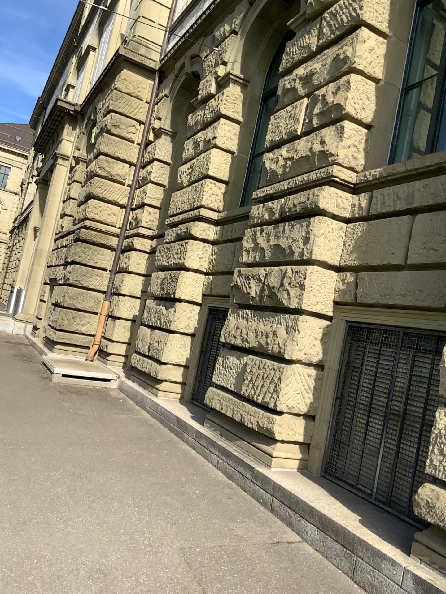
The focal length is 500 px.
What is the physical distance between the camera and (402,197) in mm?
4496

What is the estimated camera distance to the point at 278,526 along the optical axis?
3918 millimetres

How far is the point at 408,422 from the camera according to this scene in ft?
13.7

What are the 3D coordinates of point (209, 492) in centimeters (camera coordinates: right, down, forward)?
(-11, 175, 430)

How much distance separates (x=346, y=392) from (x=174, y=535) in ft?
7.52

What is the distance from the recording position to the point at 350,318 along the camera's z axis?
489cm

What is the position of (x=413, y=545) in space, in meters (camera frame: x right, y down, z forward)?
(1.24, 1.66, 3.22)

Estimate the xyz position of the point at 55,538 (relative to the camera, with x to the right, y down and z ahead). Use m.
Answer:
(-1.06, 1.58, 3.15)

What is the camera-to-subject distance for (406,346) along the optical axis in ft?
14.2

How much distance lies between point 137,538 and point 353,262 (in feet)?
10.3

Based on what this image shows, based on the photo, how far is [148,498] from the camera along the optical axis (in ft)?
12.9

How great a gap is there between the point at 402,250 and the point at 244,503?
2.59m

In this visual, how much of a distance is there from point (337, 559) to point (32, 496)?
2248 mm

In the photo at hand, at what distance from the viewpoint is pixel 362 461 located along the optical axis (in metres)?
4.56

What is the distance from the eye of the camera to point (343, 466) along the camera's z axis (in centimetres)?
477

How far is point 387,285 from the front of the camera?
14.6 ft
